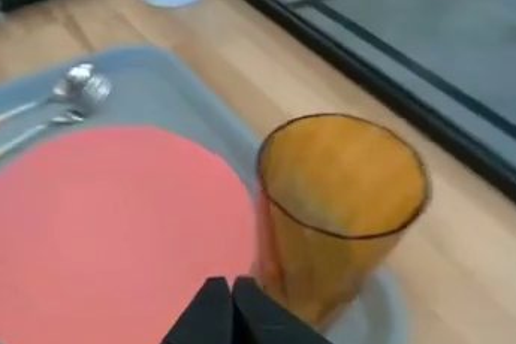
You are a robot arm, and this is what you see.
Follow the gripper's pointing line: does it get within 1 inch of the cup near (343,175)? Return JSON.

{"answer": false}

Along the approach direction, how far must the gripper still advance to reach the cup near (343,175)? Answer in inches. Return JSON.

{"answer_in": 7.9}

